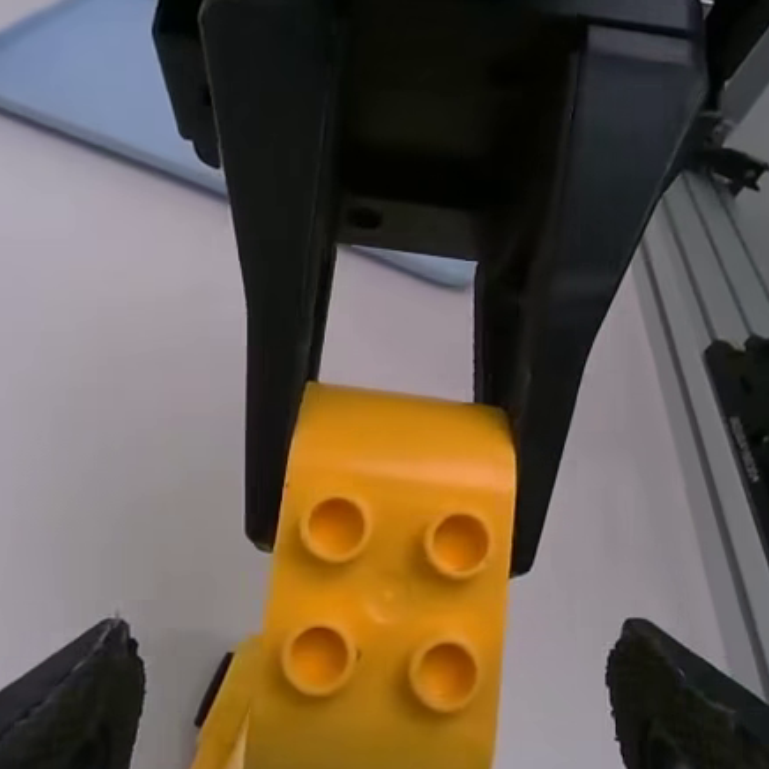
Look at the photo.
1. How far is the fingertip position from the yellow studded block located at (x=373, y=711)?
~0.4 in.
